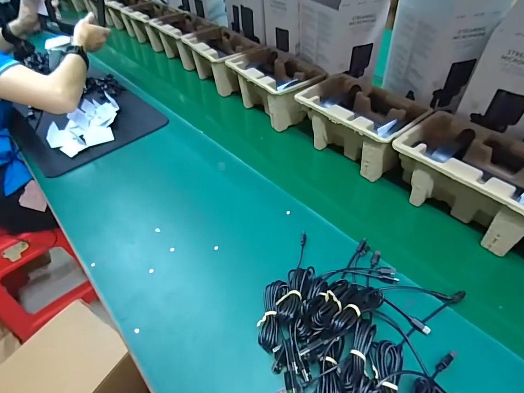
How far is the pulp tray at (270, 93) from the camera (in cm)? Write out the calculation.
Endpoints: (227, 66), (302, 108)
Actual size: about 21.3 cm
Size in pixels = sqrt((302 - 227)^2 + (108 - 66)^2) = 86 px
Focal length: about 320 px
Distance = focal length * actual size / size in pixels = 320 * 21.3 / 86 = 79.3 cm
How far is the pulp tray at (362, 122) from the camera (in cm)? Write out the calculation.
Endpoints: (294, 95), (398, 158)
Actual size: about 25.1 cm
Size in pixels = sqrt((398 - 294)^2 + (158 - 95)^2) = 122 px
Distance = focal length * actual size / size in pixels = 320 * 25.1 / 122 = 65.8 cm
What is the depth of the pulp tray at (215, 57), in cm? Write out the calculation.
Endpoints: (181, 39), (259, 45)
Actual size: about 22.7 cm
Size in pixels = sqrt((259 - 181)^2 + (45 - 39)^2) = 78 px
Distance = focal length * actual size / size in pixels = 320 * 22.7 / 78 = 93.1 cm
